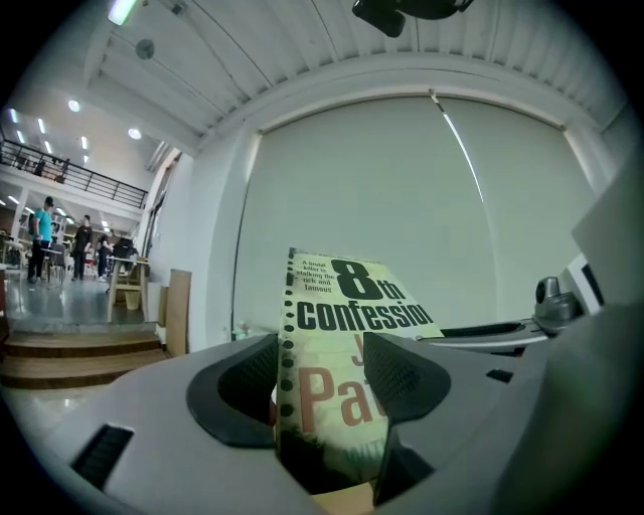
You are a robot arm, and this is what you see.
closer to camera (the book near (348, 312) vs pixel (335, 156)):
book near (348, 312)
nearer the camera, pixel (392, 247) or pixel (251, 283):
pixel (392, 247)
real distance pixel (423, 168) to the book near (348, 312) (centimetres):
103.2
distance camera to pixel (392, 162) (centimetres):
80.7
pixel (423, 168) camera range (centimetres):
73.1
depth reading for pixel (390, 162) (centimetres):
81.3
